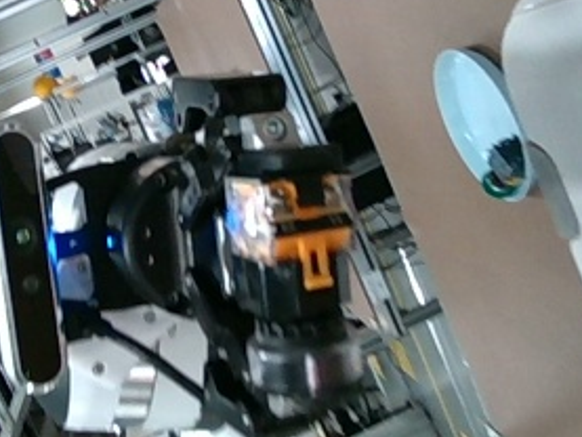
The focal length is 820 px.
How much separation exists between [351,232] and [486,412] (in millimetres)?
1339

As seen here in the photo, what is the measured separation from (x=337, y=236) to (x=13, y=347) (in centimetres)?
16.2

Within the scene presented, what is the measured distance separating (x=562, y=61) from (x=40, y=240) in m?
0.274

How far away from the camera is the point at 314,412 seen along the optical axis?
12.19 inches

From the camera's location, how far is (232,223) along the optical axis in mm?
303

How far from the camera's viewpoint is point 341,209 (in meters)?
0.290

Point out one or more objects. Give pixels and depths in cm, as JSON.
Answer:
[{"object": "orange switch", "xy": [284, 255], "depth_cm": 28.3}]

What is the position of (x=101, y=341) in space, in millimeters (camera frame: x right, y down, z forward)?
(-89, 57, 376)

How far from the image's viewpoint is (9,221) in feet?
1.128

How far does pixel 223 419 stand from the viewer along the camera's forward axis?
14.92 inches

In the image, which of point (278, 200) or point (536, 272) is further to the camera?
point (536, 272)

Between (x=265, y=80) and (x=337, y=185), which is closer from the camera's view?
(x=337, y=185)

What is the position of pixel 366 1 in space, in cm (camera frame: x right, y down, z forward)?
(10.5, -30.7, 114.4)

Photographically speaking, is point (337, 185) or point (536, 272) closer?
point (337, 185)

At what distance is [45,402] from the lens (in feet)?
1.276

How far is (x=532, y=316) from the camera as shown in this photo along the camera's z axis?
3.611 ft

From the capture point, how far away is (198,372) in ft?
1.248

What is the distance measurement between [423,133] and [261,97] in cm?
87.1
